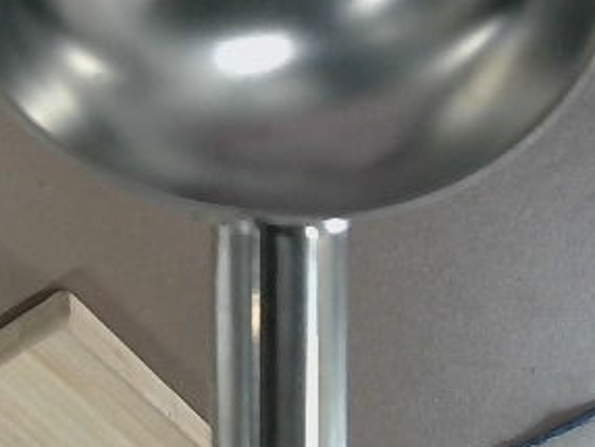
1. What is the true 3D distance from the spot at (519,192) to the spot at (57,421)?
18.8 centimetres
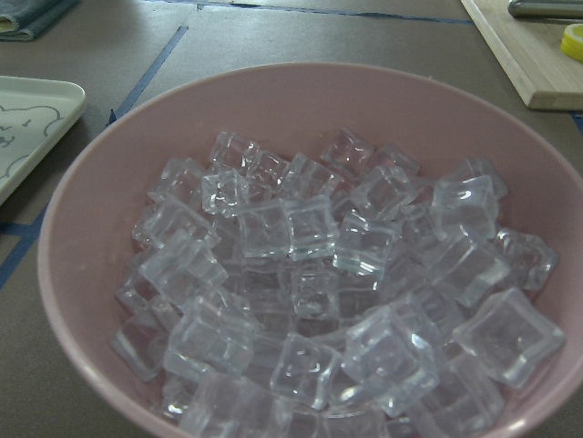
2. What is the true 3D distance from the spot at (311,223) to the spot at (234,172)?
5.2 centimetres
